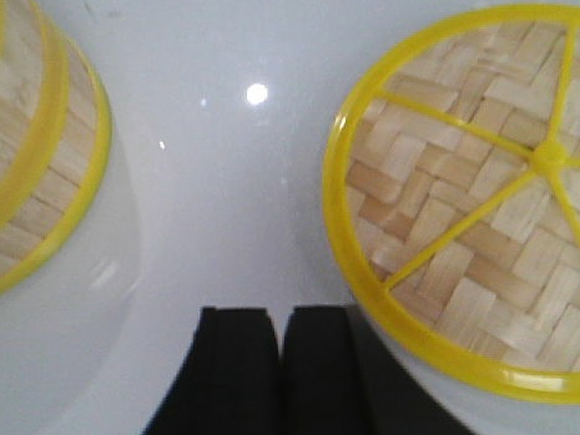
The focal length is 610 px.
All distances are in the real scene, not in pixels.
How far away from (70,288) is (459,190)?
22.6 centimetres

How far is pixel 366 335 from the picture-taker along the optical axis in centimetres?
10.5

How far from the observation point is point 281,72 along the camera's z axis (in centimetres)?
38.3

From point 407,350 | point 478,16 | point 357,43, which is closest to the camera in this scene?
point 407,350

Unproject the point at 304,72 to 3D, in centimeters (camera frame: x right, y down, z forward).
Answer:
(0.9, -9.0, 38.1)

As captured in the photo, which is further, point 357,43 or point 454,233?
point 357,43

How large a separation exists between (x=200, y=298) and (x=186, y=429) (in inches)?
10.55

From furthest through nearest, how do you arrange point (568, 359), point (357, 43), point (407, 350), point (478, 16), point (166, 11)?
point (166, 11), point (357, 43), point (478, 16), point (407, 350), point (568, 359)

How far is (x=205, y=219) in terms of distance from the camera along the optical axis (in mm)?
361

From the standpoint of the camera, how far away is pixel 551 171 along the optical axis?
0.295 metres

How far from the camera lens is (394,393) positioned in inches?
3.49

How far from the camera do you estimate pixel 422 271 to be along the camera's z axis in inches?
12.01

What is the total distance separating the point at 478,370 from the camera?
29.1cm

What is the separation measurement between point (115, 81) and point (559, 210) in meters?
0.279

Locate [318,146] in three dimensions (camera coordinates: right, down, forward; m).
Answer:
(0.017, -0.042, 0.364)

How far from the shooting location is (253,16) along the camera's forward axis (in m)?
0.400

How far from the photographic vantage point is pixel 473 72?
0.329m

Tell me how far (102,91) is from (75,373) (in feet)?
0.572

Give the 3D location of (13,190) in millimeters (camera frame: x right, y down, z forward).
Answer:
(-142, -14, 313)

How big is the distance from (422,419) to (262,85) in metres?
0.321

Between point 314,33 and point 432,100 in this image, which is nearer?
point 432,100

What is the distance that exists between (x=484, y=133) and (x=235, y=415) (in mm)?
257
